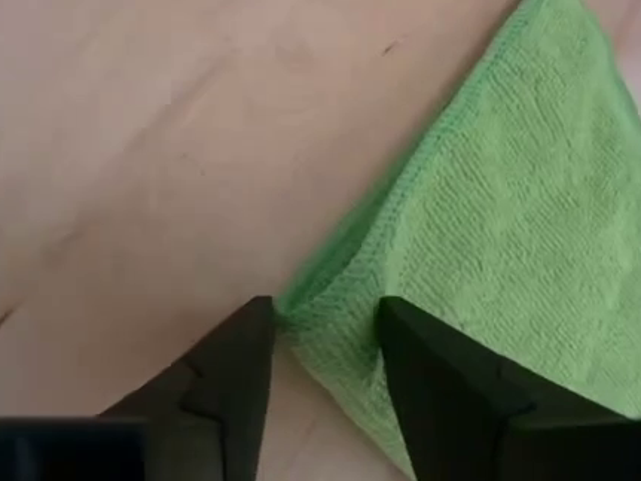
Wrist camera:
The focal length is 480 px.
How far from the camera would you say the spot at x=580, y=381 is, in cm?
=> 14.5 cm.
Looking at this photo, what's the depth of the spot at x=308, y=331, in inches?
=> The depth is 3.9 in.
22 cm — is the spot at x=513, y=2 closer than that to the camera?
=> Yes
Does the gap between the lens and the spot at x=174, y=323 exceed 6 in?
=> No
